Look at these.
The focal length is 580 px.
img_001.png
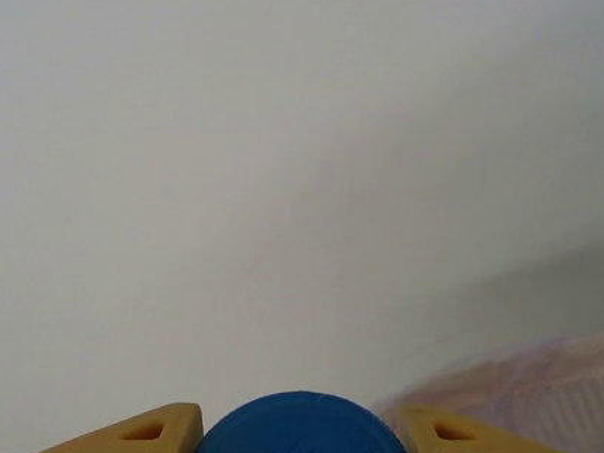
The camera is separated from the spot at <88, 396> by 51.8cm.
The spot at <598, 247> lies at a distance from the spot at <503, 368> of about 25.5cm.
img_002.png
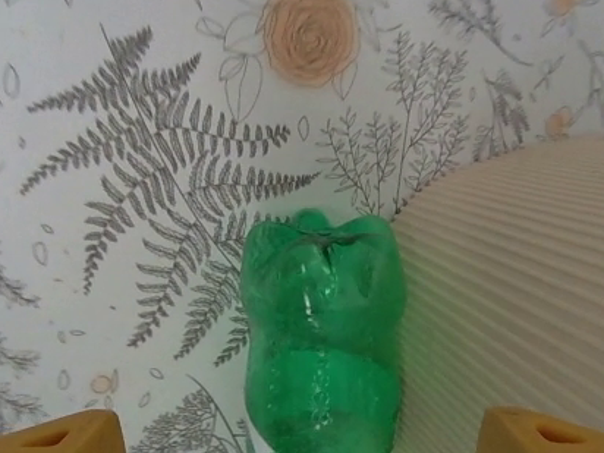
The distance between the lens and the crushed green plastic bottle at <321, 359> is 20.4cm.
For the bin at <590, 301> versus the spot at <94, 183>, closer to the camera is the bin at <590, 301>.
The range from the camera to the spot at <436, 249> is 22.5cm.
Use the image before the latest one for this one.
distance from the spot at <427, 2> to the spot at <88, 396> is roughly 42.9cm
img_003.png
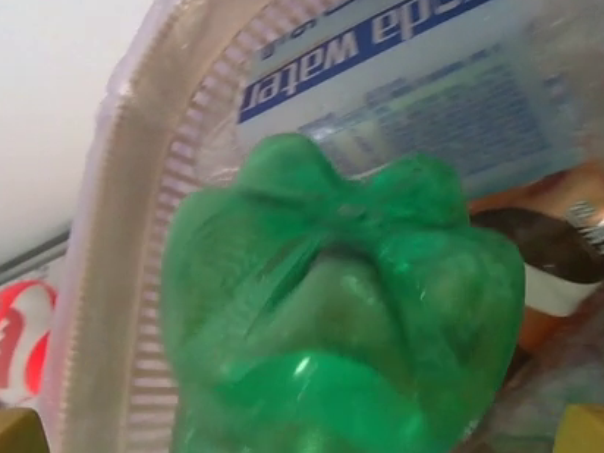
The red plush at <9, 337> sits 59.2cm from the camera.
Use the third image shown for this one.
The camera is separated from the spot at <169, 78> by 18.8cm.
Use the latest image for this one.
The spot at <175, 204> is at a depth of 19.8cm.
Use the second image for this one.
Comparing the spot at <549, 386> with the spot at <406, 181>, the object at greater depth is the spot at <406, 181>.
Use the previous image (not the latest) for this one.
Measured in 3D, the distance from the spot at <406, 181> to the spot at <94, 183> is 13.3cm.
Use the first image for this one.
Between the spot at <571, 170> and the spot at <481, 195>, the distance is 6.5cm.
